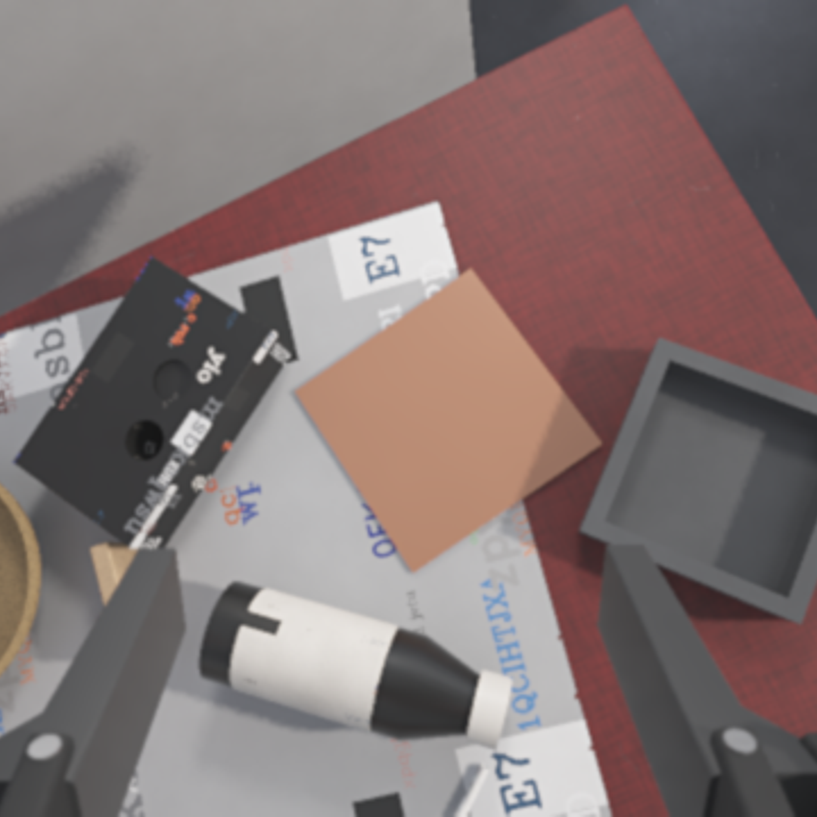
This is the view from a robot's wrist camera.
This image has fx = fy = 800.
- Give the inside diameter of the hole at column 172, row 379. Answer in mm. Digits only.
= 20
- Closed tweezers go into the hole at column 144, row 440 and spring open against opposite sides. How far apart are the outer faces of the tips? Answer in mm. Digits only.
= 19
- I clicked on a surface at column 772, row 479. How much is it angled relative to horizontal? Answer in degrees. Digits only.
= 0
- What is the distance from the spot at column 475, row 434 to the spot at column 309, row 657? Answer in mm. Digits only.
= 128
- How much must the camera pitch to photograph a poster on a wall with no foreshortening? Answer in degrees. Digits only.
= 77
